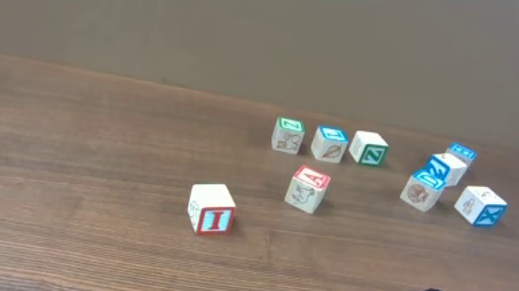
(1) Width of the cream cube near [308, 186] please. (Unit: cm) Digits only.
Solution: 3.1
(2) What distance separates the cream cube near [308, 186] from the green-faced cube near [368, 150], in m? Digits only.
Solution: 0.148
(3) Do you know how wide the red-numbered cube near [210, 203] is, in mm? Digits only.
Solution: 40
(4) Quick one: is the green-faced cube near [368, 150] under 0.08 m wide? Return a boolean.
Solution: true
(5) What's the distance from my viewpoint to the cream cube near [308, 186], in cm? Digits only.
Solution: 40.7
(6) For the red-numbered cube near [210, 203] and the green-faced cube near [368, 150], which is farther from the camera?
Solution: green-faced cube
